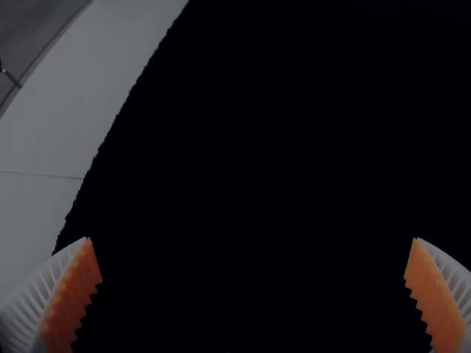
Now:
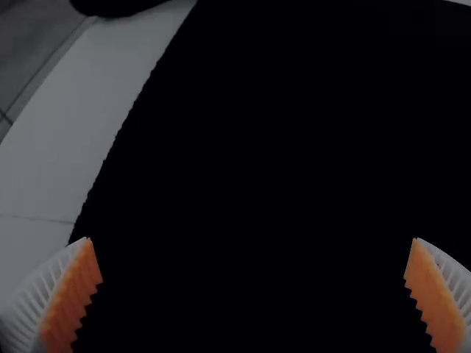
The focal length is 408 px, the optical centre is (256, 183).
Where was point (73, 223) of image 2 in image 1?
[82, 179]
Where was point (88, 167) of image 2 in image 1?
[100, 123]
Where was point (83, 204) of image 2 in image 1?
[93, 158]
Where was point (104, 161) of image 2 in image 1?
[116, 116]
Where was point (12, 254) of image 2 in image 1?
[17, 211]
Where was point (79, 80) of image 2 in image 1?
[94, 40]
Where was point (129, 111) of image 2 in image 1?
[144, 68]
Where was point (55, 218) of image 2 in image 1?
[64, 174]
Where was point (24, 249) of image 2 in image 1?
[30, 206]
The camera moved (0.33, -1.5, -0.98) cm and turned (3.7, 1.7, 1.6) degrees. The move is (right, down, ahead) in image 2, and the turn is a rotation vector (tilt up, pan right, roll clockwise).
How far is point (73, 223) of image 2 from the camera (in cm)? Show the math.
Same point in image 1: (82, 179)
Lens distortion: too large to triangulate
Depth by eye ≈ 33.8 cm
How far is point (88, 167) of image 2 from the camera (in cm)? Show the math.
Same point in image 1: (100, 123)
Lens distortion: too large to triangulate
Depth by eye ≈ 38.7 cm
